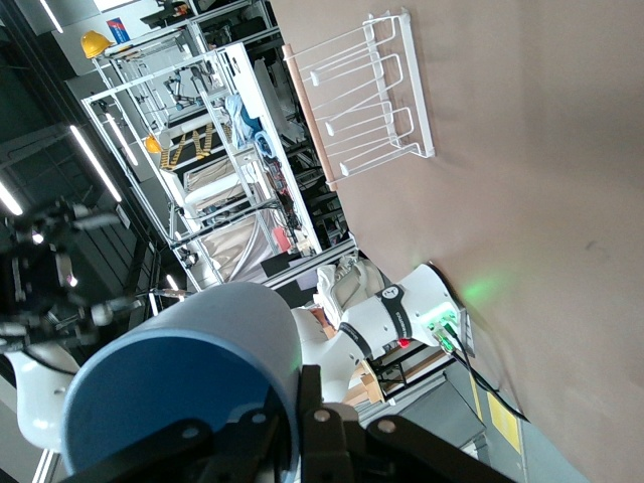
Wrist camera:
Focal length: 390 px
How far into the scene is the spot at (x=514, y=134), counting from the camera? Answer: Estimated at 50.4 cm.
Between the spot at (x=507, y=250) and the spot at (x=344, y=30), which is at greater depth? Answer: The spot at (x=344, y=30), by depth.
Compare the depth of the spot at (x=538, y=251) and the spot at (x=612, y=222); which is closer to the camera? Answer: I'd say the spot at (x=612, y=222).
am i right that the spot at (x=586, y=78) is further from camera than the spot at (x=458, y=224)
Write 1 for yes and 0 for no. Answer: 0
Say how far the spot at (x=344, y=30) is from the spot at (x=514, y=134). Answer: It's about 52.2 cm.
